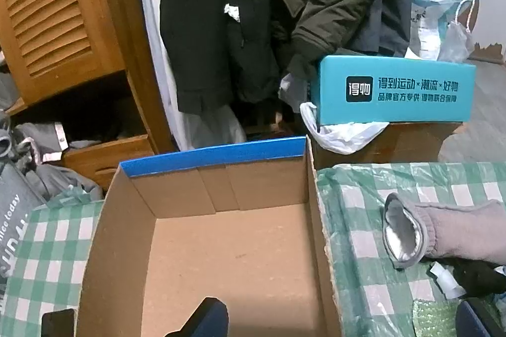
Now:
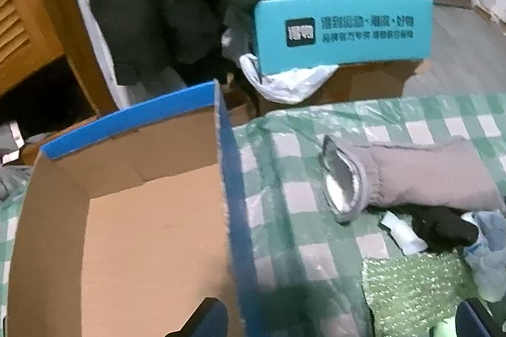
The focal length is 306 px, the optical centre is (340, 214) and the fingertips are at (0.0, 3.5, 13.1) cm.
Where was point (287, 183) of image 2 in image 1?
[354, 231]
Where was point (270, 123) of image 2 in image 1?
[337, 175]
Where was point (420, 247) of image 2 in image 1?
[459, 293]
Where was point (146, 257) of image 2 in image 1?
[216, 282]
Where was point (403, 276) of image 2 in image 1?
[446, 316]
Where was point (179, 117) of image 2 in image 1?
[266, 162]
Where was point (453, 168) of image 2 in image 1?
[490, 228]
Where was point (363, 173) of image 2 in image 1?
[425, 230]
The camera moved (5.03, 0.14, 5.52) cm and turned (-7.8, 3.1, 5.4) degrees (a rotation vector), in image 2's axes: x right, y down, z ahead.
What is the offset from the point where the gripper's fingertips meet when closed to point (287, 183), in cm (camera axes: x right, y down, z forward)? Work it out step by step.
Match in image 1: (354, 231)
Lens distortion: small
With the camera's turn undone = (354, 231) rotated by (7.8, -3.1, -5.4) degrees = (337, 189)
Disparity in x = 337 - 287 = 50 px
Pixels from centre = 337 - 340 = -3 px
Depth = (focal length × move right - pixels from centre × move ahead) / disparity = (306 × 5.03 - (-3) × 5.52) / 50 = (1539.18 - (-16.56)) / 50 = 1555.74 / 50 = 31.1 cm
Right of the camera = (x - centre x) × depth / focal length = (287 - 340) × 31.1 / 306 = -5.4 cm
Down from the camera = (y - centre y) × depth / focal length = (183 - 214) × 31.1 / 306 = -3.2 cm
From the fingertips = (right, down, depth) - fingertips = (-5.4, -3.2, 31.1) - (0.0, 3.5, 13.1) = (-5.4, -6.7, 18.0) cm
Between the fingers? no
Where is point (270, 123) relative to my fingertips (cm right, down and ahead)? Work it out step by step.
Match in image 1: (337, 175)
Lens distortion: too large to triangulate
Estimated depth ≈ 34.1 cm
Right of the camera ≈ -8.2 cm
Down from the camera ≈ -10.7 cm
From the fingertips = (right, down, depth) - fingertips = (-8.2, -10.7, 34.1) - (0.0, 3.5, 13.1) = (-8.2, -14.2, 21.0) cm
Between the fingers? no
